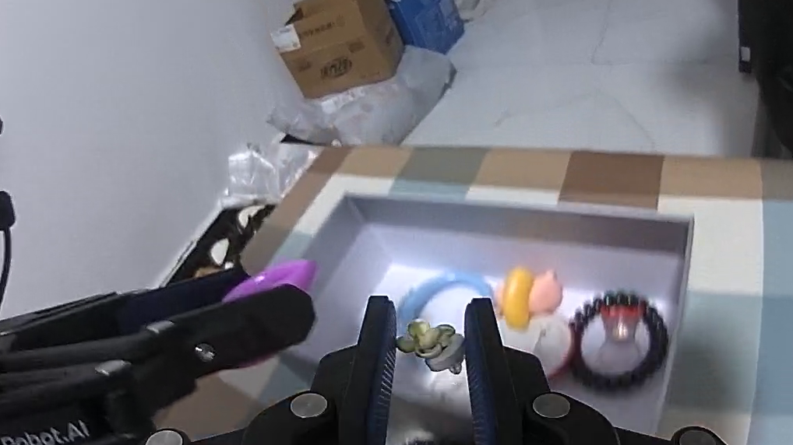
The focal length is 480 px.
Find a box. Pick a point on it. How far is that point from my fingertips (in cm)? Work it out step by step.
Where the fingertips would meet: at (435, 320), depth ≈ 12.9 cm
Box: at (338, 40), depth ≈ 110.4 cm
Forward = object depth − fingertip depth = 110.4 − 12.9 = 97.5 cm
Right of the fingertips ≈ -22.4 cm
Down from the fingertips ≈ -39.4 cm
Straight-line distance = √(forward² + right² + down²) = √(97.5² + (-22.4)² + (-39.4)²) = 107.5 cm
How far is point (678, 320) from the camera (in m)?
0.150
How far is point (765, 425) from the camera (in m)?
0.147
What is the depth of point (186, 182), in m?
1.040
